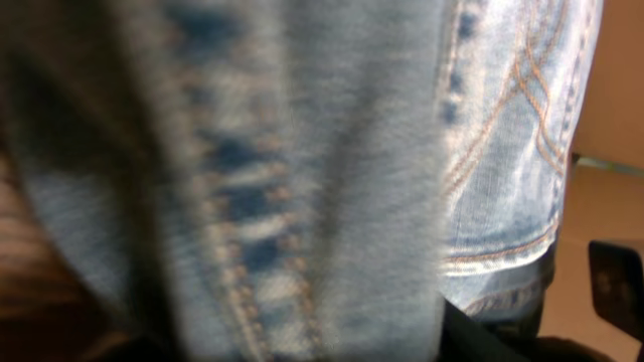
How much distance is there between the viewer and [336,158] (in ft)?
0.210

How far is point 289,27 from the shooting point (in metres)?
0.061

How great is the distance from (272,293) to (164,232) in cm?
2.3

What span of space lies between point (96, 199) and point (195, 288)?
0.083 ft

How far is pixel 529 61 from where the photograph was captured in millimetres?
143

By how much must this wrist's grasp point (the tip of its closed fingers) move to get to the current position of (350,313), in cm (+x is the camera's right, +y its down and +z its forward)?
(0.6, -0.9, -3.3)

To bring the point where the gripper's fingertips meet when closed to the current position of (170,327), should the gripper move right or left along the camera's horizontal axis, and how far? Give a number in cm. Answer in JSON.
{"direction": "left", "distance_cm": 2.9}

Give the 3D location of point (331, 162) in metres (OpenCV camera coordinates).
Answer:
(0.002, -0.004, 0.064)

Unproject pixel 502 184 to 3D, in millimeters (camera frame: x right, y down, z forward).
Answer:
(81, 1, 147)

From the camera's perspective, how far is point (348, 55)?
6.5cm

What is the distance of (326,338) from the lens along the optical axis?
62mm

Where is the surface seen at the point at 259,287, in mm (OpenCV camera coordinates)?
(-12, 20, 61)

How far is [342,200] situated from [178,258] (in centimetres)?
3.2

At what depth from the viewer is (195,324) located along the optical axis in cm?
6.2

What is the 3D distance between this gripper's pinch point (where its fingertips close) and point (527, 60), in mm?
134

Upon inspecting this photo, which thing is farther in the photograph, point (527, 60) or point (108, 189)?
point (527, 60)

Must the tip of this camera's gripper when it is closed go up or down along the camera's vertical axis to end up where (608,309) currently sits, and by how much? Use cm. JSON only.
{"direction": "down", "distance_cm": 3.3}

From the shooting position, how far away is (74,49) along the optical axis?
54 millimetres

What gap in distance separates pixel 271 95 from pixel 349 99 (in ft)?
0.051

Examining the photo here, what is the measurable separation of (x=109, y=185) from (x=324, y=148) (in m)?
0.041

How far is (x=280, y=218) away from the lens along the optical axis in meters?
0.062

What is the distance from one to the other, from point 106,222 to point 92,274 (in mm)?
11

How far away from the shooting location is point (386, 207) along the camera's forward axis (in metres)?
0.064

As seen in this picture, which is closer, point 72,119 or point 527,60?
point 72,119

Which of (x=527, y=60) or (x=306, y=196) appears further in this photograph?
(x=527, y=60)
